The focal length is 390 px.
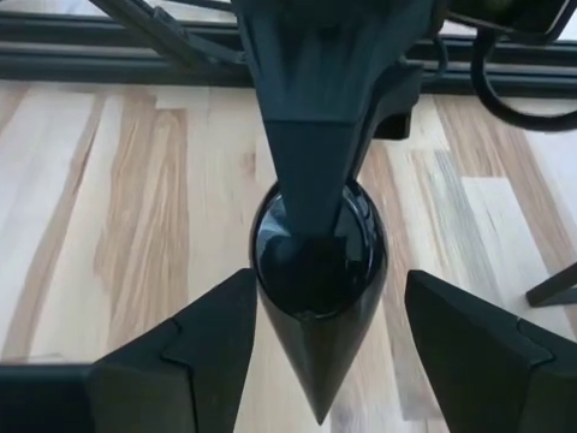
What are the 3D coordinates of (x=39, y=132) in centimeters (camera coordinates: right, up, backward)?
(-20.9, 7.0, -32.8)

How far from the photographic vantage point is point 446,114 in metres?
0.372

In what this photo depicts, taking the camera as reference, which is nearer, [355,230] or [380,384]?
[355,230]

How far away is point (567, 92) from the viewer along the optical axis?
1.304 ft

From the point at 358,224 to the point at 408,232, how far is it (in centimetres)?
20.4

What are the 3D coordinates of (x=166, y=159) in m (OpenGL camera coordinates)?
(-0.100, 0.047, -0.321)

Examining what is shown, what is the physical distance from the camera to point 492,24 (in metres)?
0.152

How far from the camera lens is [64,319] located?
24.8cm

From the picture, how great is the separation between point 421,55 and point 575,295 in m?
0.252

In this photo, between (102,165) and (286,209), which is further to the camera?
(102,165)

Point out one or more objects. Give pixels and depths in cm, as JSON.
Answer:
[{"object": "teardrop plate", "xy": [316, 267], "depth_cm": 10.4}]

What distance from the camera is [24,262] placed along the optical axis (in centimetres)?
26.6

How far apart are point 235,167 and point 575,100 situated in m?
0.359

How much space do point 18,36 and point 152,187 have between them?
0.706ft

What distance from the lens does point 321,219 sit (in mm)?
110

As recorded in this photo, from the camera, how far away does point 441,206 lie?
1.027 ft

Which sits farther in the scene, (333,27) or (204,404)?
(333,27)

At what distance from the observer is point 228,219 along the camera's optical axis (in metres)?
0.295
